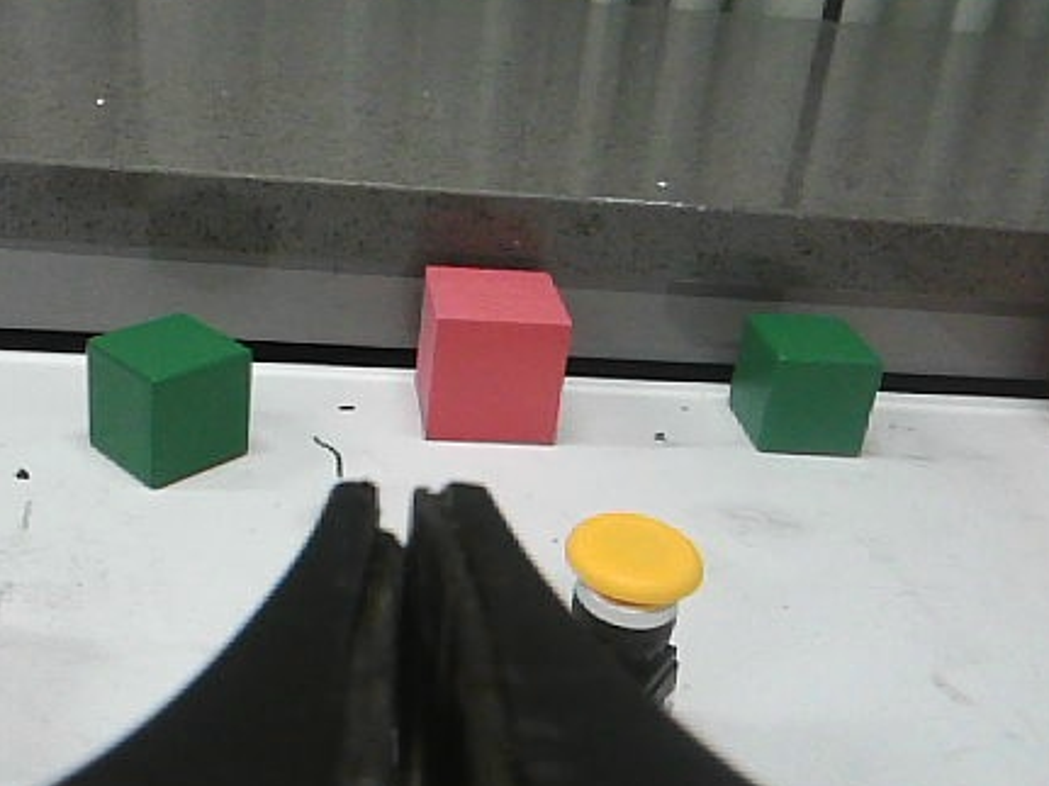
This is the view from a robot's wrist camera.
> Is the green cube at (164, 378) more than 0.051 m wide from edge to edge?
yes
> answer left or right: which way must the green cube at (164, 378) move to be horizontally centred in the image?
right
